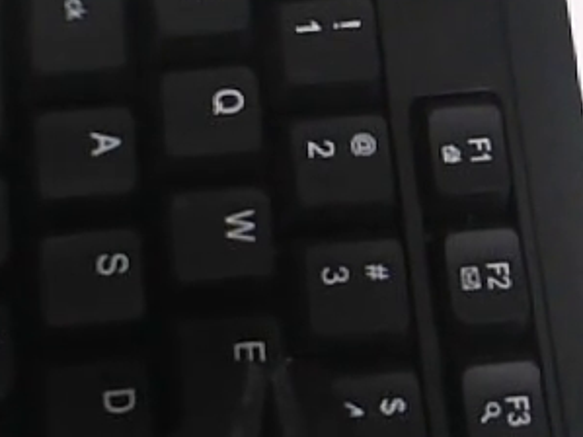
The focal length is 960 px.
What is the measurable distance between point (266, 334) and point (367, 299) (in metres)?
0.015

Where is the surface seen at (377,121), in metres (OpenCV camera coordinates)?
(0.013, -0.014, 0.142)

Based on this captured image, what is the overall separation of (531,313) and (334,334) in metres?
0.029

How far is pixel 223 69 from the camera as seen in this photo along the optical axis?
14.3 cm

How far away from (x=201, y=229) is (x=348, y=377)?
0.029 m

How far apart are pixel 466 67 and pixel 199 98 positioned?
0.136 ft

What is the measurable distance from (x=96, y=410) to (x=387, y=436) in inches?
1.58

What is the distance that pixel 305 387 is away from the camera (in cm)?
10.8

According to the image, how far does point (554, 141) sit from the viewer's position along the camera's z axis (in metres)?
0.147

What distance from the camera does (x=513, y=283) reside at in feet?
0.454

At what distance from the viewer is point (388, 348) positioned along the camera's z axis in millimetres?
137

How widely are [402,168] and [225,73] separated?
30 millimetres

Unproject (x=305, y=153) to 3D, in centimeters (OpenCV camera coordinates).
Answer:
(0.2, -1.0, 14.1)

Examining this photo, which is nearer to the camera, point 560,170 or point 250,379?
point 250,379

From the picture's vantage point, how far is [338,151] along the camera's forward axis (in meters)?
0.141

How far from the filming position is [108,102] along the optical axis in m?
0.142

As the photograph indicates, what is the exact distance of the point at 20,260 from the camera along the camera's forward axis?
0.447ft

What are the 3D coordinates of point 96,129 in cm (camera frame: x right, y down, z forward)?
(-2.9, -1.3, 14.0)

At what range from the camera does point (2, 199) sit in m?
0.137

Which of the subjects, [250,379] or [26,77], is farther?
[26,77]
